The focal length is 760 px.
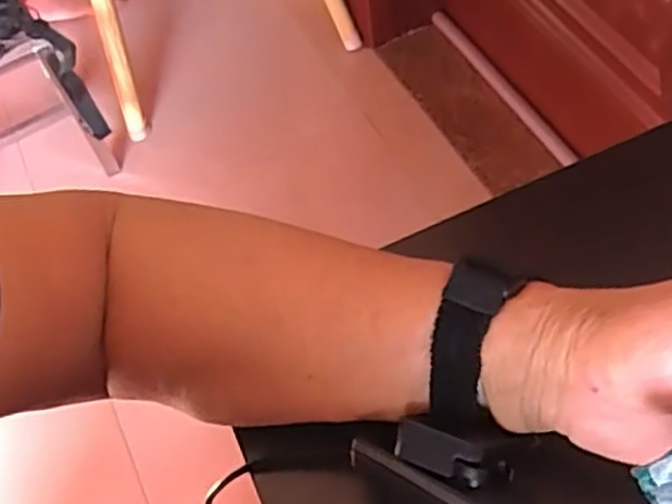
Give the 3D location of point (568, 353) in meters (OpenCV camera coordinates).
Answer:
(0.079, 0.034, 0.251)

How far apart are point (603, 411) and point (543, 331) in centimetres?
3.3

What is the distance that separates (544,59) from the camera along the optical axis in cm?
139.3

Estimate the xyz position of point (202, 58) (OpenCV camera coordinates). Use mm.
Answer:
(-334, -501, 2000)

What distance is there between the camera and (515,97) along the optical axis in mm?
1504

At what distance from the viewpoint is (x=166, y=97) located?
2019 mm

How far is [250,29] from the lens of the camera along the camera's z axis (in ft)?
6.383

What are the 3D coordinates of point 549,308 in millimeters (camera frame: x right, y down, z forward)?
(76, 20, 261)

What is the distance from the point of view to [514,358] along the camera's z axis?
10.40 inches

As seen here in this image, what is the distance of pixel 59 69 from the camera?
4.038 ft

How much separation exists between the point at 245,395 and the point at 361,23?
1.313m

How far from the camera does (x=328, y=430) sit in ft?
1.066

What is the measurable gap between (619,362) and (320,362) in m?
0.115

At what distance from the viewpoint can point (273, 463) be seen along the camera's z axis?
34.0 cm

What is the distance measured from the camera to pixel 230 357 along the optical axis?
309 millimetres
